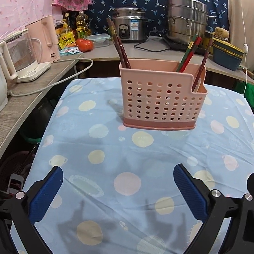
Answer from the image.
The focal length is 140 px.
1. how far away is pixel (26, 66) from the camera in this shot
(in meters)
0.395
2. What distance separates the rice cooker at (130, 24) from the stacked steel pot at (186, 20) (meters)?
0.355
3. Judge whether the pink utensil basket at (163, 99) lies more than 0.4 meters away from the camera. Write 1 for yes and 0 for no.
0
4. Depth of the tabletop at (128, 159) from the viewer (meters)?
0.267
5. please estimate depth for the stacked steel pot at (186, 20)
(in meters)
0.539
